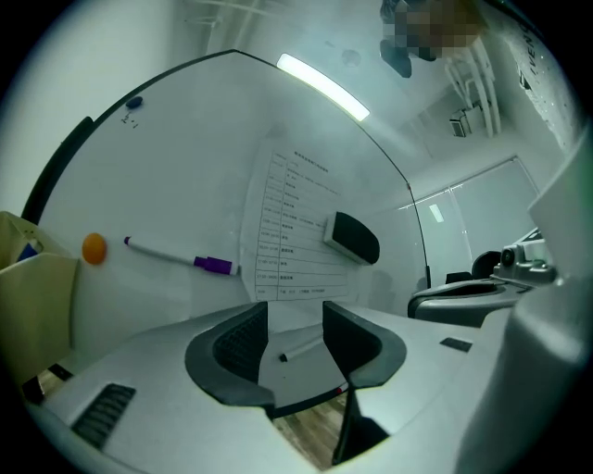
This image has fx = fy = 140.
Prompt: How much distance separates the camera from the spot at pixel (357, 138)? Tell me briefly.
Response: Maybe 0.458 metres.

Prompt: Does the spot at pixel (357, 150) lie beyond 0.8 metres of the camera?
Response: no

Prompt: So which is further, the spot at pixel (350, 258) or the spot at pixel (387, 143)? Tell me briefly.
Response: The spot at pixel (387, 143), by depth.

